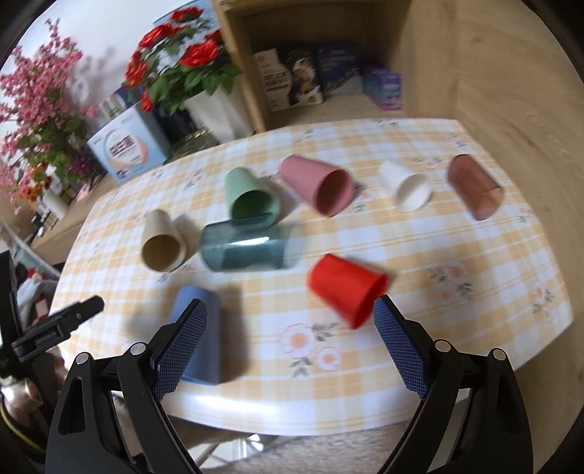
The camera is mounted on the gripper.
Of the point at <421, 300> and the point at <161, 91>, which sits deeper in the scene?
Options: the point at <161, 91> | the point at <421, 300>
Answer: the point at <161, 91>
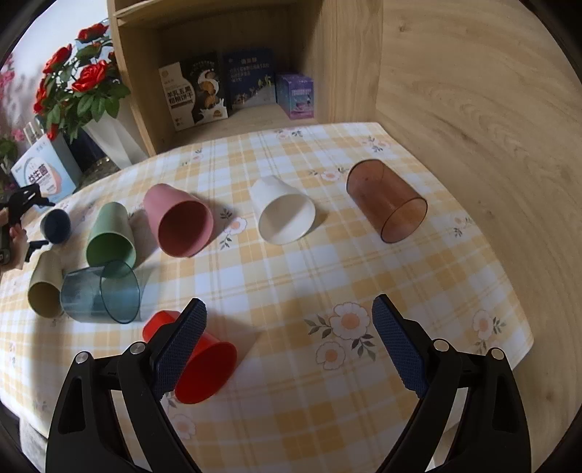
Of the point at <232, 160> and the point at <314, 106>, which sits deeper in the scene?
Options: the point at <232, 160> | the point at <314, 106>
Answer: the point at <314, 106>
